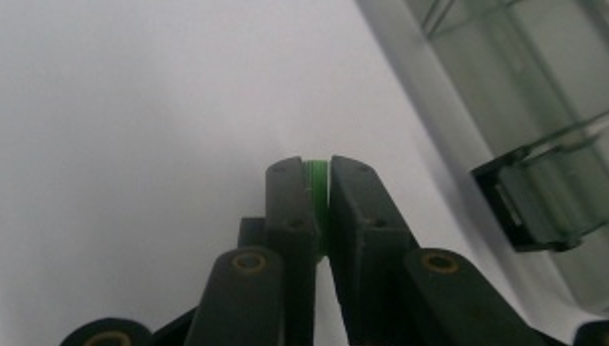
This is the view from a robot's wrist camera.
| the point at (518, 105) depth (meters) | 0.108 |
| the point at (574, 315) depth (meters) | 0.130 |
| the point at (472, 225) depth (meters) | 0.135 |
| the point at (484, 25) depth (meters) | 0.108 |
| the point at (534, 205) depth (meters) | 0.109 |
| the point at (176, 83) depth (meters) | 0.141 |
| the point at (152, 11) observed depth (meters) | 0.146 |
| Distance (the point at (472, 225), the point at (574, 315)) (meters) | 0.038 |
